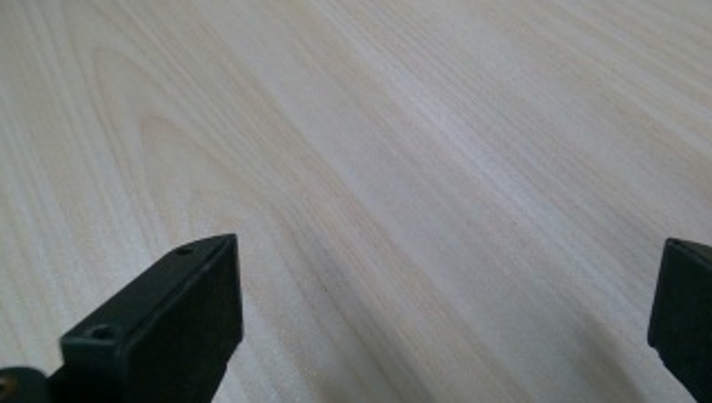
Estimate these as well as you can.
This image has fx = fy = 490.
**Question:** I need the actual distance from pixel 686,76 to pixel 650,192, not the on-screen one. I need it in m. No need to be exact.
**Answer:** 0.04 metres.

**Question:** I need the actual distance from pixel 350,315 to pixel 236,56, not the on-screen one. I need it in m. No need to be exact.
**Answer:** 0.10 metres.

**Question:** I need the actual distance from pixel 604,141 to pixel 419,105, not the on-screen one. I need it in m. No need to be exact.
**Answer:** 0.05 metres.

**Question:** From the viewpoint of this shot, is pixel 236,56 under 0.08 metres away? True or false?
**Answer:** False.

**Question:** Depth of pixel 650,192 from the viewer (m)? No need to be exact.
**Answer:** 0.12 metres.

**Question:** Is pixel 528,328 less than 0.05 metres away from where the picture was taken? True or false?
**Answer:** False.

**Question:** Is it pixel 350,315 or pixel 419,105 that's closer to the camera?
**Answer:** Pixel 350,315.

**Question:** Looking at this photo, what's the depth of pixel 686,76 (m)? No need to be exact.
**Answer:** 0.14 metres.

